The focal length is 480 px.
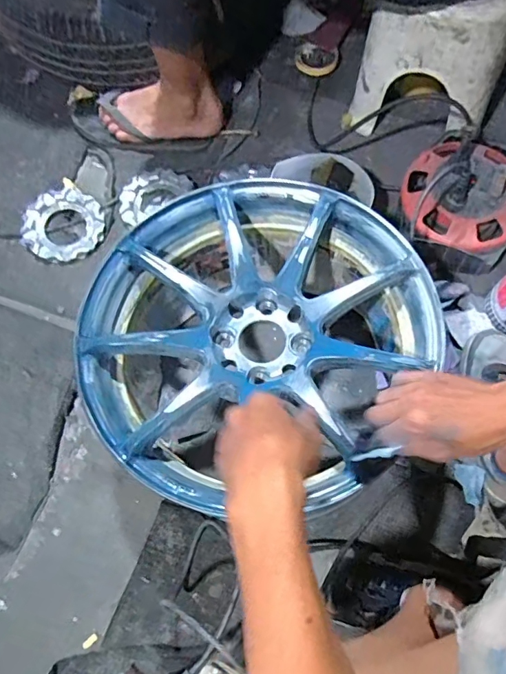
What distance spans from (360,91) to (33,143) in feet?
1.980

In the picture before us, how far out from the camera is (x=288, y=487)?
0.937 feet

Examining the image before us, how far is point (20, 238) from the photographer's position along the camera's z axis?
0.895 m

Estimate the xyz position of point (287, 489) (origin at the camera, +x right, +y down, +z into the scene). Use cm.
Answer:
(2.2, 9.5, 28.4)

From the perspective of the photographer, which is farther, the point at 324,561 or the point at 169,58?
the point at 169,58

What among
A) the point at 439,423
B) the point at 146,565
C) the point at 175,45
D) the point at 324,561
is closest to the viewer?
the point at 439,423

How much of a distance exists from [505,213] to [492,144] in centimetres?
17.4

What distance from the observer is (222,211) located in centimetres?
65.3

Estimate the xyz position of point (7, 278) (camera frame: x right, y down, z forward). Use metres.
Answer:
(-0.408, -0.090, 0.875)

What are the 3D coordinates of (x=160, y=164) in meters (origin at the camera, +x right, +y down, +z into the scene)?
(-0.157, -0.300, 0.925)

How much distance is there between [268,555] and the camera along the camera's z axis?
261 millimetres

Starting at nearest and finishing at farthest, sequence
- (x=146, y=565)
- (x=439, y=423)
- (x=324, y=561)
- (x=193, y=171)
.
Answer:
1. (x=439, y=423)
2. (x=324, y=561)
3. (x=146, y=565)
4. (x=193, y=171)

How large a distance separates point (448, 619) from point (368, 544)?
0.819 ft

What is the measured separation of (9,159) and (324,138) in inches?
22.71

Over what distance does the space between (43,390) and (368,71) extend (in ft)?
2.443

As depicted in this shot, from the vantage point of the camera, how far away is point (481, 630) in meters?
0.355

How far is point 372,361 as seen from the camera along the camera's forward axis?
54.5 centimetres

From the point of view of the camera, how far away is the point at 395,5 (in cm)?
73.5

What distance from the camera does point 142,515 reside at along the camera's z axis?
0.694m

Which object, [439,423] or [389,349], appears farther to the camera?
[389,349]

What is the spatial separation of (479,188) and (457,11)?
238 millimetres

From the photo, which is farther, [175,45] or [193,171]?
[193,171]

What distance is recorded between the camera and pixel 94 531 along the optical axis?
697 mm
